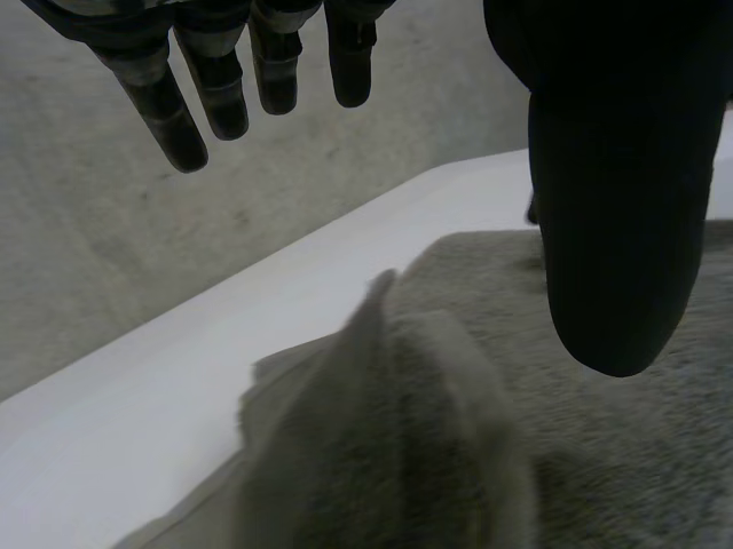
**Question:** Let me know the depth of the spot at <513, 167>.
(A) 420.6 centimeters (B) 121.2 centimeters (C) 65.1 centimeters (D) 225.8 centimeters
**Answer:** (C) 65.1 centimeters

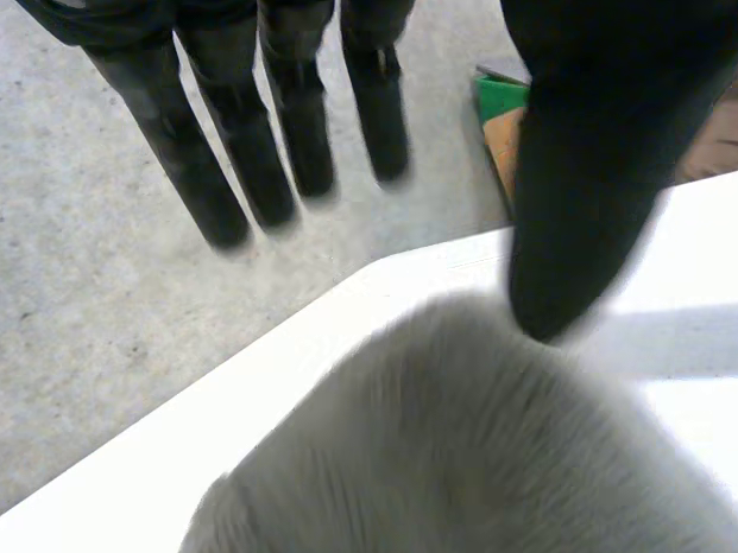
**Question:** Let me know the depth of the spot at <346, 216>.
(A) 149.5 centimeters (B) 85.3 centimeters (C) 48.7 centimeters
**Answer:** (B) 85.3 centimeters

